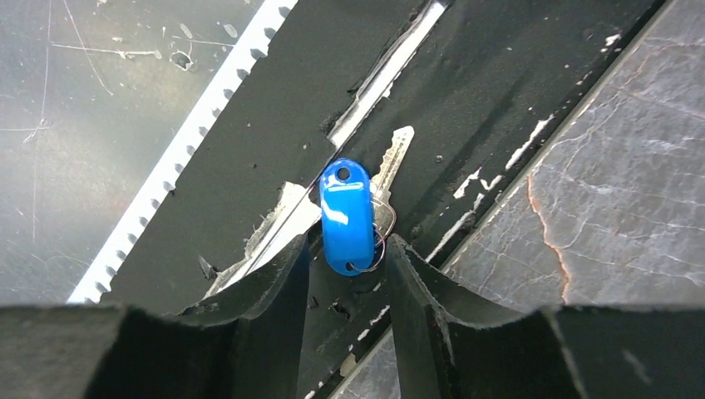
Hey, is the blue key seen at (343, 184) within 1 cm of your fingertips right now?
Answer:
No
